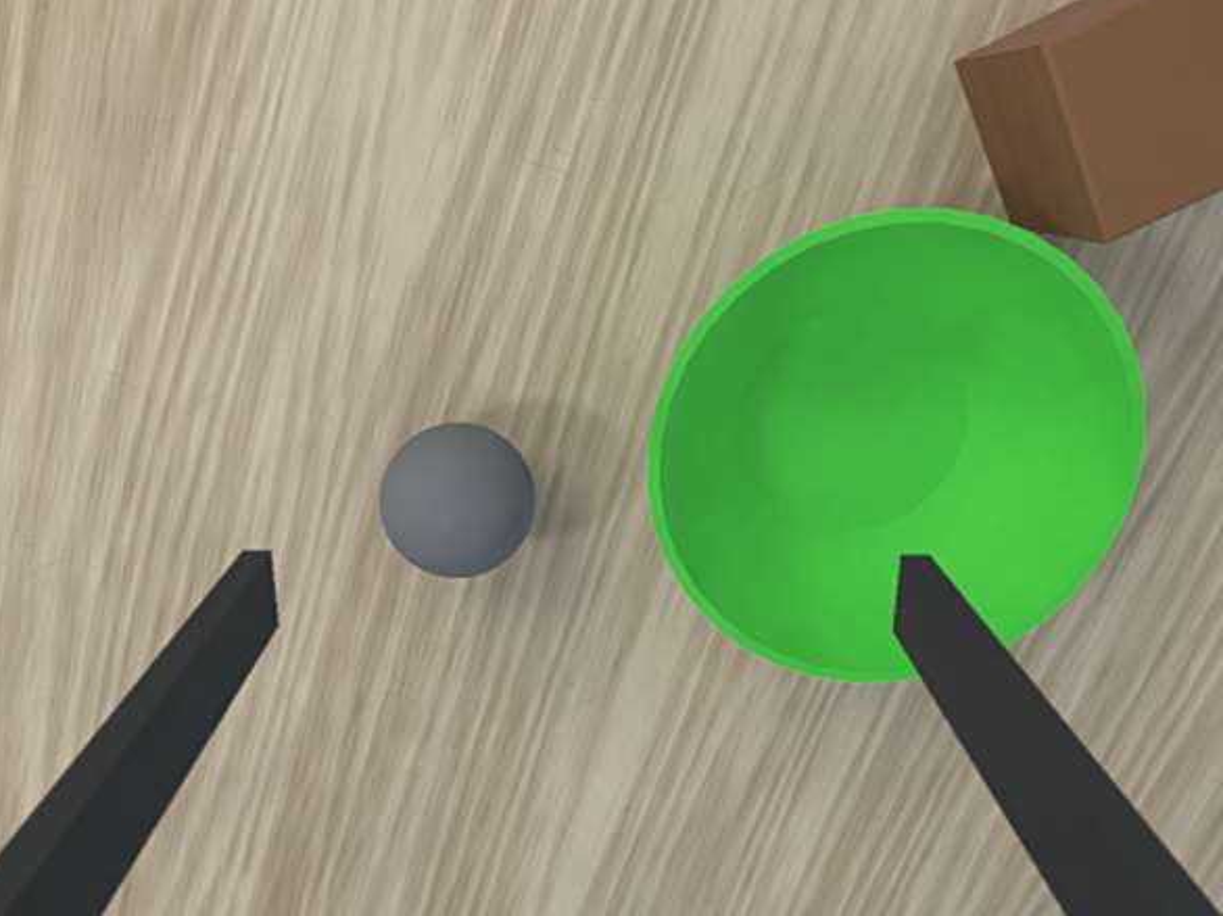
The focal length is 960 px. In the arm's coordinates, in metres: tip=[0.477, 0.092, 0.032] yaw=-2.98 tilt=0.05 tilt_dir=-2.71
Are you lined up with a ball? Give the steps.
Ball: pixel (458, 499)
Where the gripper would land: (562, 400)
Error right in the picture ≈ -0.025 m
Error up in the picture ≈ -0.013 m
Picture right, in the arm's axes = (cos(yaw), sin(yaw)) = (cos(-2.98), sin(-2.98)) = (-0.987, -0.161)
Picture up, in the arm's axes = (-sin(yaw), cos(yaw)) = (0.161, -0.987)
Move = error right × picture right + error up × picture up = -0.025 × (-0.987, -0.161) + (-0.013) × (0.161, -0.987) = (0.023, 0.017) m
Target = tip + move = (0.477, 0.092) + (0.023, 0.017) = (0.500, 0.109) m
Length of the move = √(0.023² + 0.017²) = 0.029 m
Lined up (within 0.02 m)? 0.029 ≥ 0.02, so no
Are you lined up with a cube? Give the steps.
Cube: pixel (1107, 105)
Where the gripper would land: (562, 400)
Error right in the picture ≈ 0.108 m
Error up in the picture ≈ 0.073 m
Picture right, in the arm's axes = (cos(yaw), sin(yaw)) = (cos(-2.98), sin(-2.98)) = (-0.987, -0.161)
Picture up, in the arm's axes = (-sin(yaw), cos(yaw)) = (0.161, -0.987)
Move = error right × picture right + error up × picture up = 0.108 × (-0.987, -0.161) + 0.073 × (0.161, -0.987) = (-0.095, -0.089) m
Target = tip + move = (0.477, 0.092) + (-0.095, -0.089) = (0.382, 0.003) m
Length of the move = √((-0.095)² + (-0.089)²) = 0.130 m
Lined up (within 0.02 m)? 0.130 ≥ 0.02, so no
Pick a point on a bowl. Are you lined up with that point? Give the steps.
Bowl: pixel (894, 437)
Where the gripper would land: (562, 400)
Error right in the picture ≈ 0.087 m
Error up in the picture ≈ -0.010 m
Picture right, in the arm's axes = (cos(yaw), sin(yaw)) = (cos(-2.98), sin(-2.98)) = (-0.987, -0.161)
Picture up, in the arm's axes = (-sin(yaw), cos(yaw)) = (0.161, -0.987)
Move = error right × picture right + error up × picture up = 0.087 × (-0.987, -0.161) + (-0.010) × (0.161, -0.987) = (-0.087, -0.004) m
Target = tip + move = (0.477, 0.092) + (-0.087, -0.004) = (0.390, 0.088) m
Length of the move = √((-0.087)² + (-0.004)²) = 0.087 m
Lined up (within 0.02 m)? 0.087 ≥ 0.02, so no
